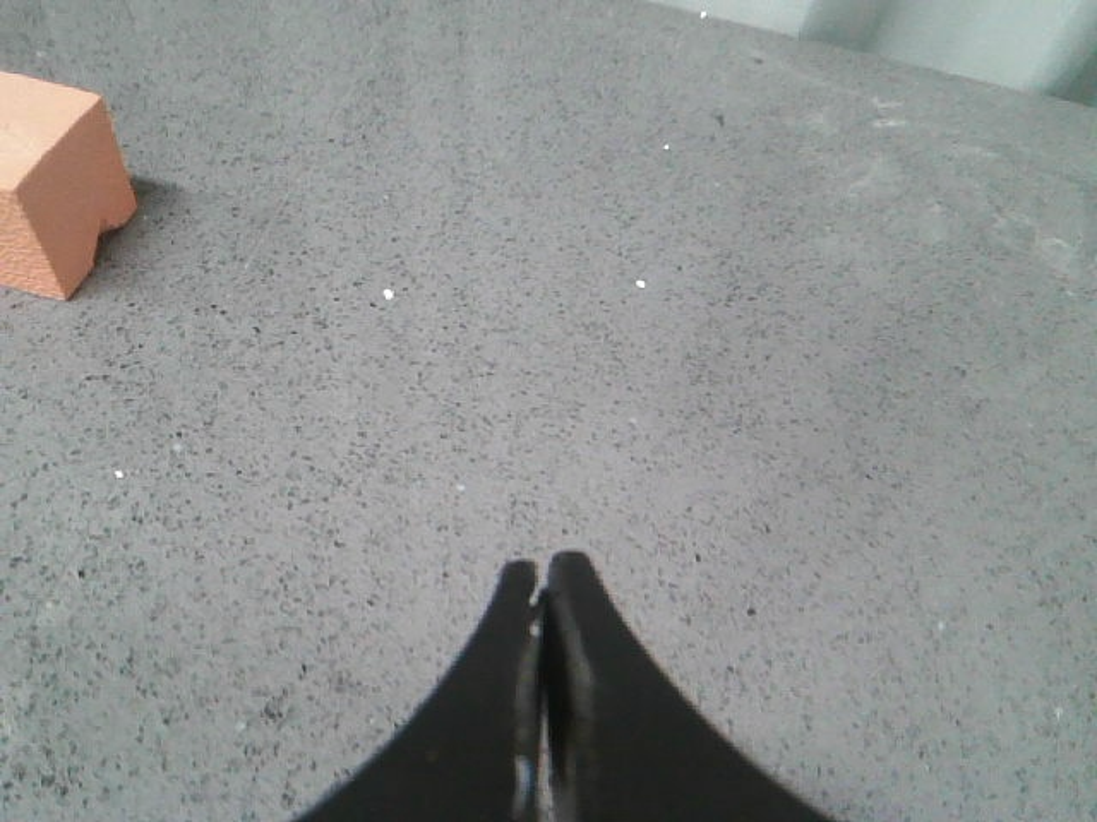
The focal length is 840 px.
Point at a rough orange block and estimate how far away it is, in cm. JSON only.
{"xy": [65, 192], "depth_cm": 33.7}
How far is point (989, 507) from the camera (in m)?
0.365
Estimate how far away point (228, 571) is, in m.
0.298
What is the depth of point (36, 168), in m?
0.316
